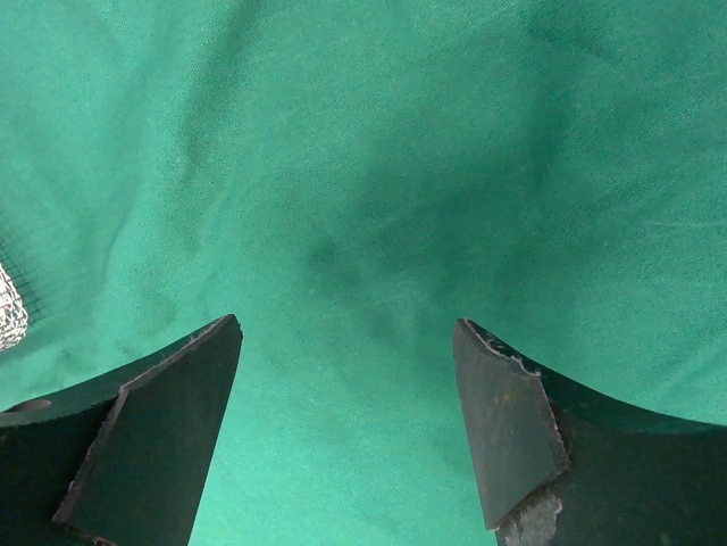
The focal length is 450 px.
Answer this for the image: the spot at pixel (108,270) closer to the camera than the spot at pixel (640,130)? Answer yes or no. no
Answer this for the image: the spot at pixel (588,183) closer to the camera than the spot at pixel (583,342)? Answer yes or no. yes
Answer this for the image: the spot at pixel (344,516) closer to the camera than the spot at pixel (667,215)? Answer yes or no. no
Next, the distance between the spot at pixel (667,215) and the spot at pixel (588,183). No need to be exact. 3 centimeters
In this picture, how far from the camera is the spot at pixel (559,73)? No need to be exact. 14 centimeters
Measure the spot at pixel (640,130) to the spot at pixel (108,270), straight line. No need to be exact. 23 centimeters
